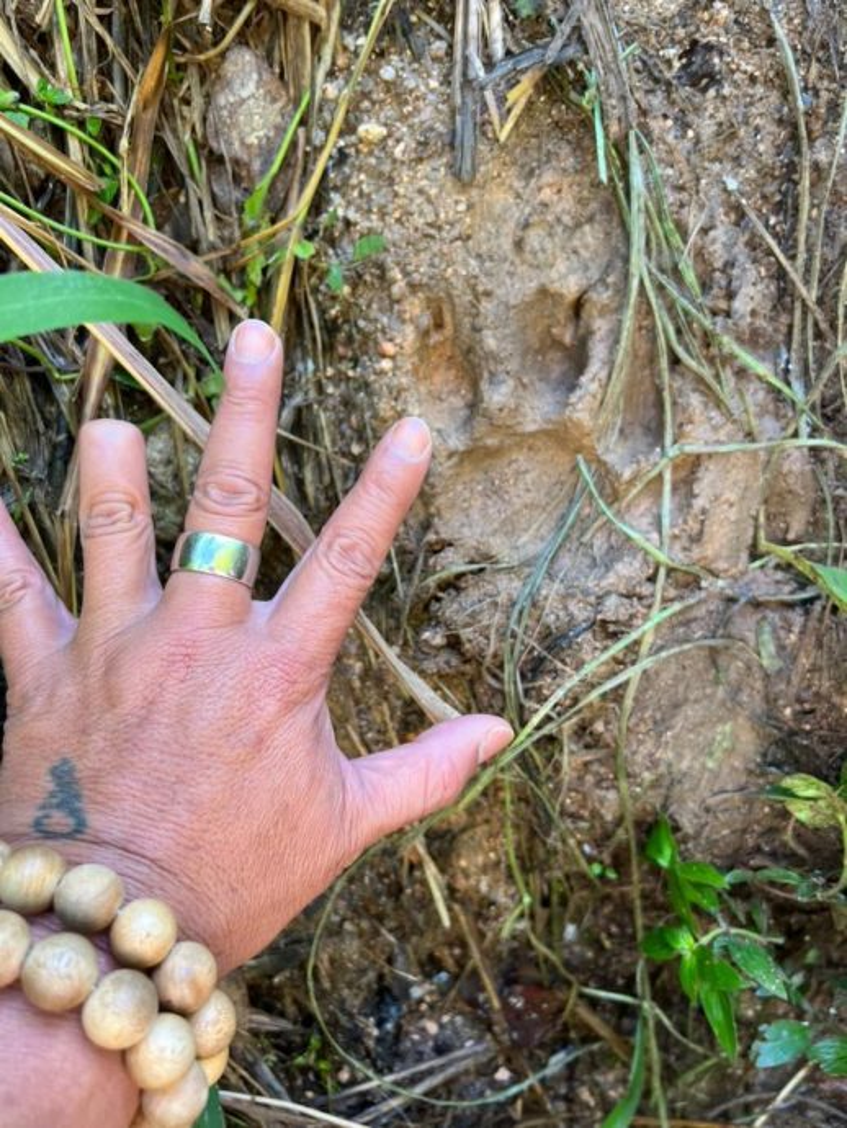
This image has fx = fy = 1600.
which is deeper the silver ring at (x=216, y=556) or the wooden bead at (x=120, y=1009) The silver ring.
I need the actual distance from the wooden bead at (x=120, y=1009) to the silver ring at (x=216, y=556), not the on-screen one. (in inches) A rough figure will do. About 5 in.
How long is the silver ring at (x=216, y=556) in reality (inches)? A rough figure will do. About 1 in.
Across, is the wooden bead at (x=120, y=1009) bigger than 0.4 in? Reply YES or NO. YES.
